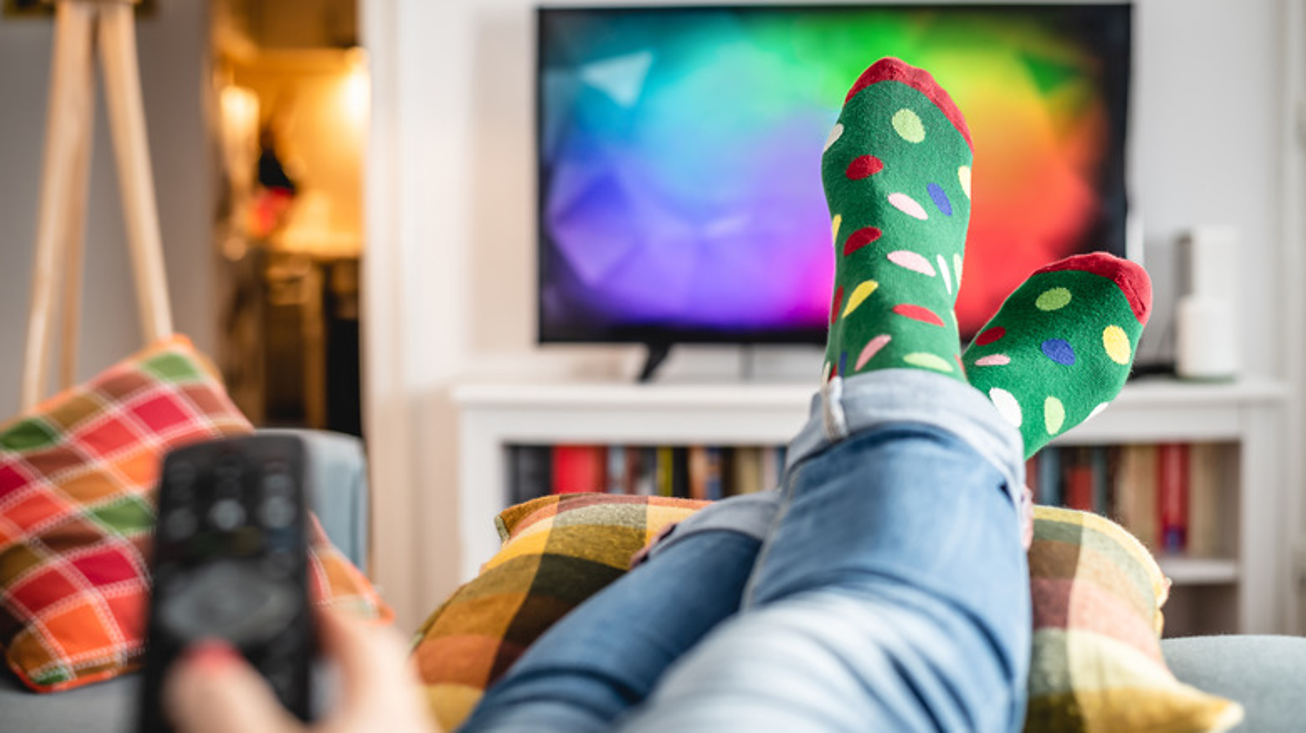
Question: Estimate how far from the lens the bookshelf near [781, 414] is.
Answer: approximately 2.43m

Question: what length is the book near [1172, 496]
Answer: approximately 0.19m

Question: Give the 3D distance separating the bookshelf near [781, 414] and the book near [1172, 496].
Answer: approximately 0.71m

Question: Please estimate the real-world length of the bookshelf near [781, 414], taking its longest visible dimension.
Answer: approximately 1.40m

